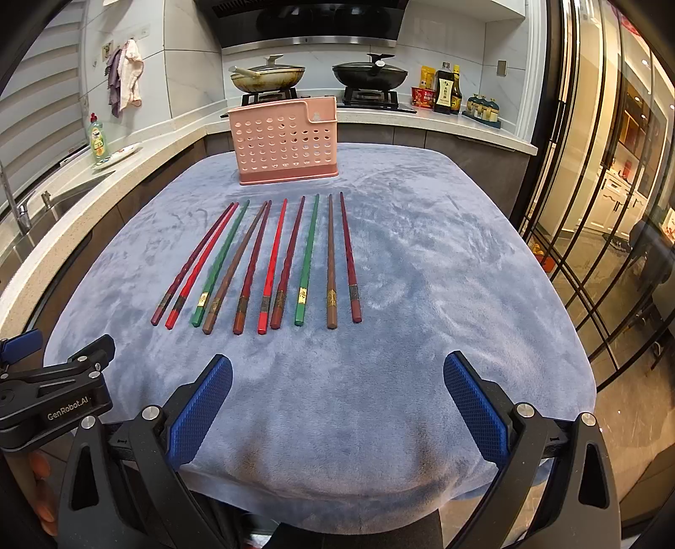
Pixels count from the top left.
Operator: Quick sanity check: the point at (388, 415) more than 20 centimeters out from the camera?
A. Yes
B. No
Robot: B. No
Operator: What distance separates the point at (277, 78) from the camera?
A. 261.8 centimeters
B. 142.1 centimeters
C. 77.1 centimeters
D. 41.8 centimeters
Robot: C. 77.1 centimeters
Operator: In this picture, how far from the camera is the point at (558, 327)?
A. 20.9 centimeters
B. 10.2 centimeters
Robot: A. 20.9 centimeters
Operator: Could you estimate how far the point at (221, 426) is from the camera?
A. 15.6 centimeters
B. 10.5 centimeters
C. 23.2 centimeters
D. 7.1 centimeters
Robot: A. 15.6 centimeters
